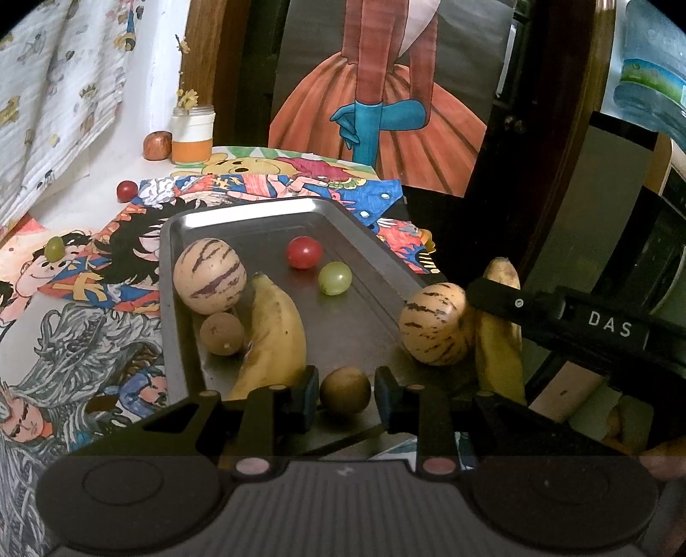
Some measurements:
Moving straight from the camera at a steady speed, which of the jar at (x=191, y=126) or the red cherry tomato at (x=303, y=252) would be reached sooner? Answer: the red cherry tomato
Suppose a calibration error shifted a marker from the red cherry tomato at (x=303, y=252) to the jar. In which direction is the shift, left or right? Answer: left
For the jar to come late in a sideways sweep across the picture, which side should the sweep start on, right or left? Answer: right
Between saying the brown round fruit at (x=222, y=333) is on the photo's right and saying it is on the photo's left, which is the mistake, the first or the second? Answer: the first
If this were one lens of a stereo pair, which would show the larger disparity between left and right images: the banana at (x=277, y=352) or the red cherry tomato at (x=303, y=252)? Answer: the banana
